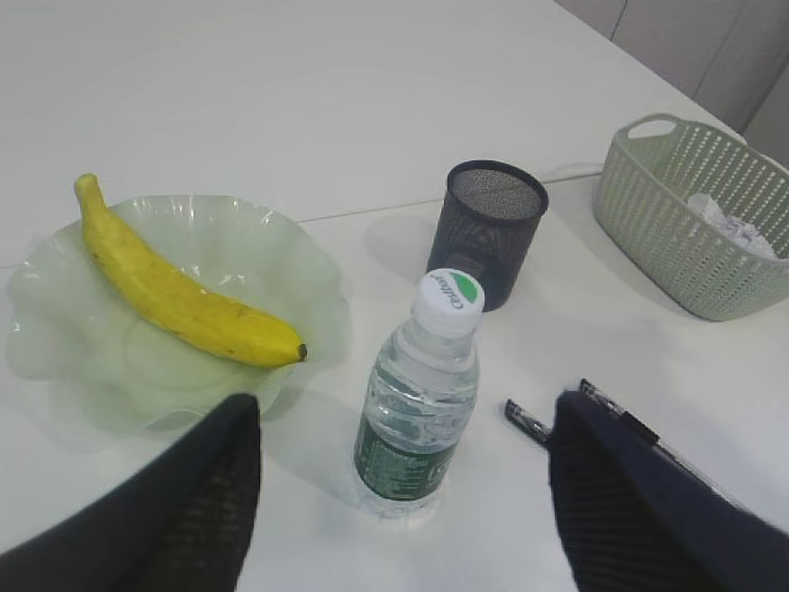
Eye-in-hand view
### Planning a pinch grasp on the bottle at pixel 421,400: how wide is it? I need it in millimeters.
56 mm or so.

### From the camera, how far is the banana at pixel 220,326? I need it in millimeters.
Around 419 mm.

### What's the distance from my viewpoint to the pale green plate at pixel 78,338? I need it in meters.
Depth: 0.420 m.

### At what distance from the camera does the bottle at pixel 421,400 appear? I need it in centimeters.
About 30.3 cm from the camera.

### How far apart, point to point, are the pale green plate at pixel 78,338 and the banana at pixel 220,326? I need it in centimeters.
It comes to 9.7 cm.

